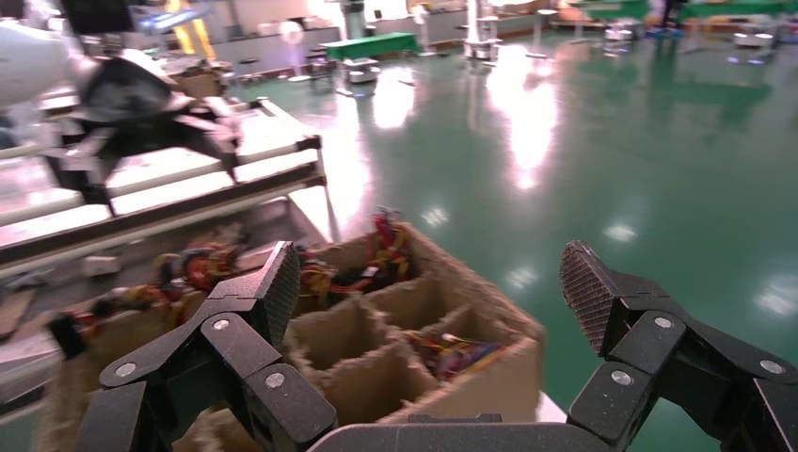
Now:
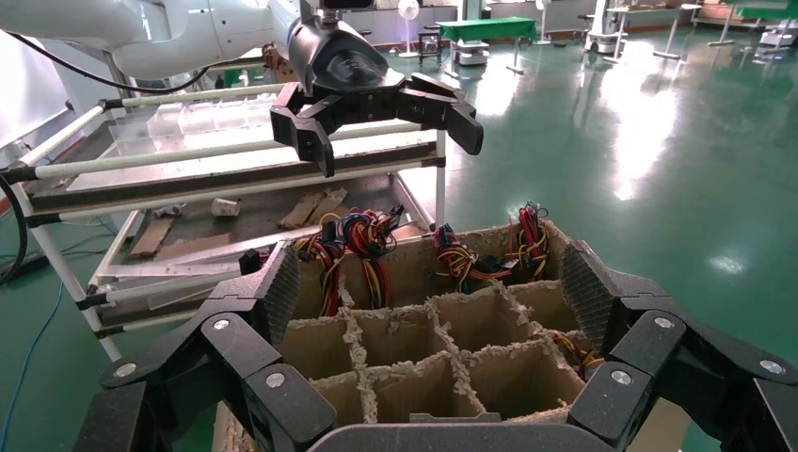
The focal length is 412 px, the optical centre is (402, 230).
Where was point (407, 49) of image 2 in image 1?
[297, 73]
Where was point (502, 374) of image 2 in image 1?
[364, 387]
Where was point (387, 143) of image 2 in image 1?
[266, 169]
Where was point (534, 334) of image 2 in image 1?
[389, 339]
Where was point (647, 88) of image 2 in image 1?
[527, 86]
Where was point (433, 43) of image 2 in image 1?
[323, 65]
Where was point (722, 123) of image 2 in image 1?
[591, 110]
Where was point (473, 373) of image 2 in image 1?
[332, 392]
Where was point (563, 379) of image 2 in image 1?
[415, 378]
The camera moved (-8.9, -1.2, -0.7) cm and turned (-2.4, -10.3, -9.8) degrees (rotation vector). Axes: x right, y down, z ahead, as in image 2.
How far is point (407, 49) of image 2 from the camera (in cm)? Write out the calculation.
In image 1: (297, 73)
Lens distortion: small
Without the rotation = (297, 73) rotated by (2.4, 10.3, 9.8) degrees = (401, 48)
Parallax in x = 401 − 407 = -6 px, too small to triangulate
Depth ≈ 588.0 cm
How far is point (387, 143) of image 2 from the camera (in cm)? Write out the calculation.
In image 1: (266, 169)
Lens distortion: small
Without the rotation = (266, 169) rotated by (2.4, 10.3, 9.8) degrees = (356, 139)
Parallax in x = 356 − 387 = -31 px
Pixels from centre = 356 − 402 = -46 px
Depth = (focal length × move right − pixels from centre × move ahead) / parallax = (412 × (-8.9) − (-46) × (-0.7)) / (-31) = (-3666.8 − 32.2) / (-31) = -3699 / (-31) = 119.3 cm
